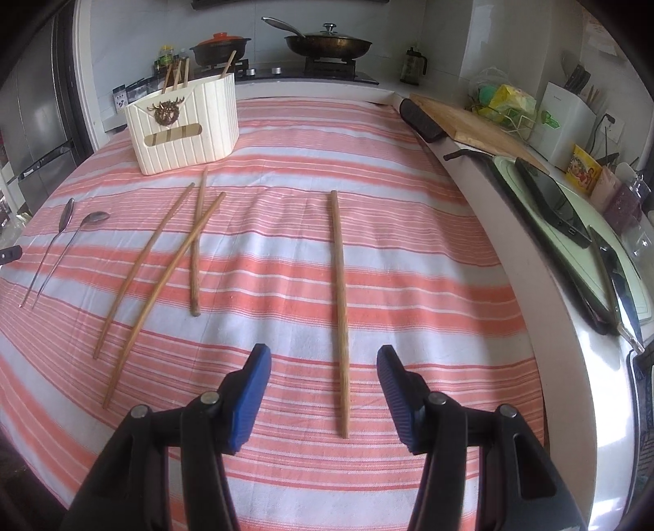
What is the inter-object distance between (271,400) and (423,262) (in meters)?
0.17

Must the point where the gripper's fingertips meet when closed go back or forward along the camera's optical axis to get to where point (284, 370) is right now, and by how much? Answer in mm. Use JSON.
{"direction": "forward", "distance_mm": 24}

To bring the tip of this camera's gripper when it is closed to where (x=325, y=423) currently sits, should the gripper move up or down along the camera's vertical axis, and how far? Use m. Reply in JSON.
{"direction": "down", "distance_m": 0.048}

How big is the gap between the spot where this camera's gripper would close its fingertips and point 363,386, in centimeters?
4.4

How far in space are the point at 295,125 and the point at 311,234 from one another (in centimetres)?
30.8

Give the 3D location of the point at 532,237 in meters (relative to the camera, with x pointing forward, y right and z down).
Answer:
(0.163, 0.187, -0.040)

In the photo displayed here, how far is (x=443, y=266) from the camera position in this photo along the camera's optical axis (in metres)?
0.21

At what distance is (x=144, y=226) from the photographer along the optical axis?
22.8 cm

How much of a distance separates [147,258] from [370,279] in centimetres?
21.1

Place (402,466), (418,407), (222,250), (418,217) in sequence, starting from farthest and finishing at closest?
(418,217)
(222,250)
(402,466)
(418,407)

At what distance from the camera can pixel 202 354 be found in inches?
6.08

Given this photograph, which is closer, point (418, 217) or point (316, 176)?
point (418, 217)

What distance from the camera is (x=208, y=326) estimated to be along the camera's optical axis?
16.8 cm

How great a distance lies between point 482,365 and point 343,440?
119 mm

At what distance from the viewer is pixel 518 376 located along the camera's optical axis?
5.89 inches

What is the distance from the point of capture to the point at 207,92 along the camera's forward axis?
0.750 ft

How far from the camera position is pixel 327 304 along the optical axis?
0.18 metres

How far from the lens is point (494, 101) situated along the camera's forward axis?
436 millimetres

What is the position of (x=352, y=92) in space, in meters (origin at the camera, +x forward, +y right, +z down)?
(0.558, 0.084, -0.537)

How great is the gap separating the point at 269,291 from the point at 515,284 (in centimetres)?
22.1

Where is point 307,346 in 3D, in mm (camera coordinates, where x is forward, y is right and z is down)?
(165, -10, 43)

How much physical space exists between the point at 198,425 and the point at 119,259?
0.23 meters

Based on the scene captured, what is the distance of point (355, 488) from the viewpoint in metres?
0.11

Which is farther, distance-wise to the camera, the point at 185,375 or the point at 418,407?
the point at 185,375

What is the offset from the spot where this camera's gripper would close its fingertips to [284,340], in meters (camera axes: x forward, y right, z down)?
(0.036, -0.027, 0.003)

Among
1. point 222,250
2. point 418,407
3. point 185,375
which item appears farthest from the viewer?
point 222,250

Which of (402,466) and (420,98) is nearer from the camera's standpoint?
(402,466)
